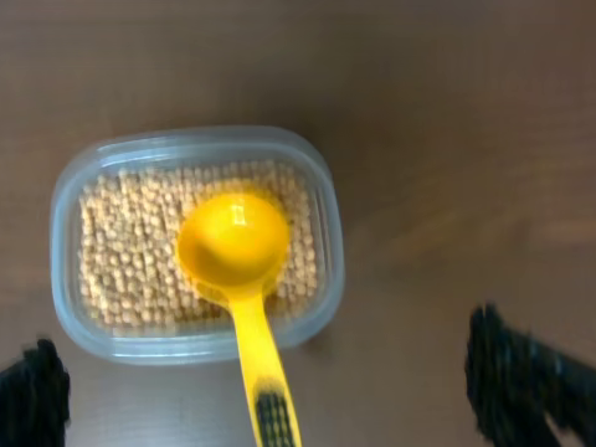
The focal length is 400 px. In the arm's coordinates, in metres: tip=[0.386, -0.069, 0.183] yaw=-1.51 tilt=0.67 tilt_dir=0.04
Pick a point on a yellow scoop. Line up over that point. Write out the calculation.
Yellow scoop: at (234, 240)
Spot straight below the gripper: (248, 343)
Error right in the picture ≈ -0.009 m
Error up in the picture ≈ 0.058 m
Picture right, in the arm's axes = (cos(yaw), sin(yaw)) = (cos(-1.51), sin(-1.51)) = (0.061, -0.998)
Picture up, in the arm's axes = (-sin(yaw), cos(yaw)) = (0.998, 0.061)
Move = error right · picture right + error up · picture up = -0.009 · (0.061, -0.998) + 0.058 · (0.998, 0.061) = (0.057, 0.013) m
New position = tip + move = (0.386, -0.069) + (0.057, 0.013) = (0.443, -0.056) m
Distance to move = √(0.057² + 0.013²) = 0.058 m
Lined up before the move (within 0.02 m)? 0.058 ≥ 0.02, so no
